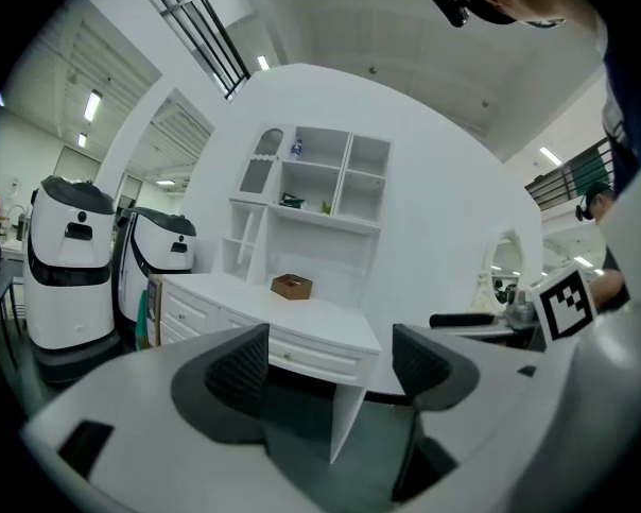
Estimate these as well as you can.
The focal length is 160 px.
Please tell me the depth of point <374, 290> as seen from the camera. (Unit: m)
About 1.060m.
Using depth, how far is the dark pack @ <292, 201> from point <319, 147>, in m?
About 0.564m.
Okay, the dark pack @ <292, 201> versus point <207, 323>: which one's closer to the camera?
Point <207, 323>.
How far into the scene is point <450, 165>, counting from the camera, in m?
About 1.011m.
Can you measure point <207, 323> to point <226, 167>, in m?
About 1.549m.
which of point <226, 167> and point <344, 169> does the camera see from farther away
Point <226, 167>.
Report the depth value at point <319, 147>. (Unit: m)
About 1.105m.
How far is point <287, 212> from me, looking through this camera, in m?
About 1.010m.
